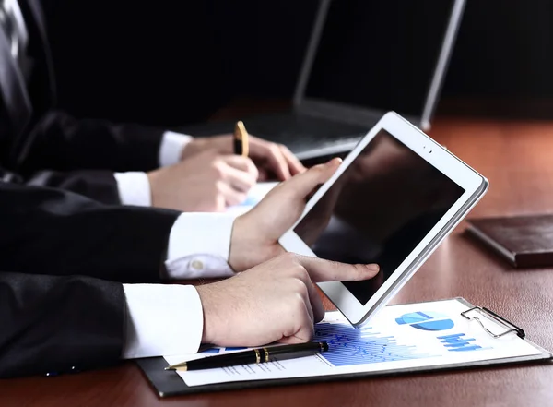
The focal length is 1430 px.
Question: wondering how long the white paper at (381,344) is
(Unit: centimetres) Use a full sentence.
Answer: The longest measurement of the white paper at (381,344) is around 29.0 cm.

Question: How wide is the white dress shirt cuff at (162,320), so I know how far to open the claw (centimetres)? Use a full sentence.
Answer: In reality, the white dress shirt cuff at (162,320) is 6.2 cm wide.

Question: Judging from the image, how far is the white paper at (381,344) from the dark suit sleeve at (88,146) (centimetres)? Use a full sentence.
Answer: The straight-line distance between the white paper at (381,344) and the dark suit sleeve at (88,146) is 78.1 cm.

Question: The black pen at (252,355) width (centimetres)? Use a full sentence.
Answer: Width-wise, the black pen at (252,355) comes in at 1.0 cm.

